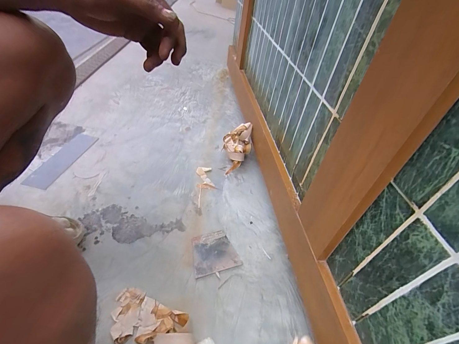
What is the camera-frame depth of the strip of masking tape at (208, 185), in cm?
73.3
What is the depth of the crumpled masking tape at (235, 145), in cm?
78.6
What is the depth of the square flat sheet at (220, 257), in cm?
57.4
